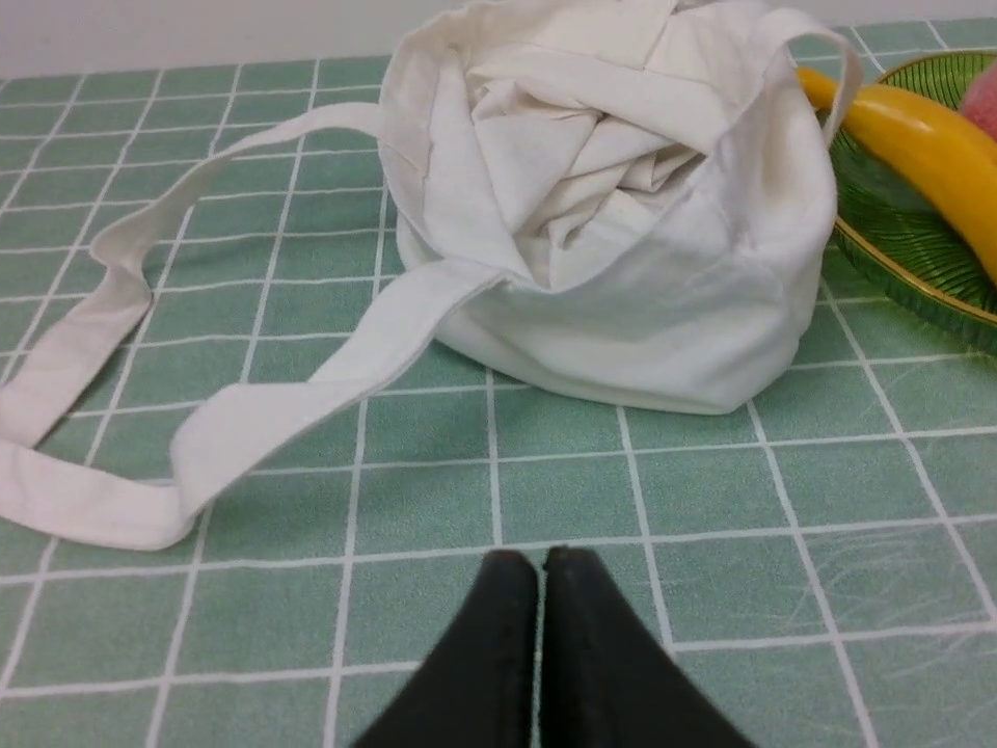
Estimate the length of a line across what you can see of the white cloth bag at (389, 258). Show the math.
True size ≈ 30.7 cm
Endpoints: (40, 342), (828, 153)
Apparent size = √((828 − 40)² + (342 − 153)²) = 810 px
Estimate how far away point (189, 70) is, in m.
0.583
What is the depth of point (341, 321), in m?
0.388
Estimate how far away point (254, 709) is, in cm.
26.0
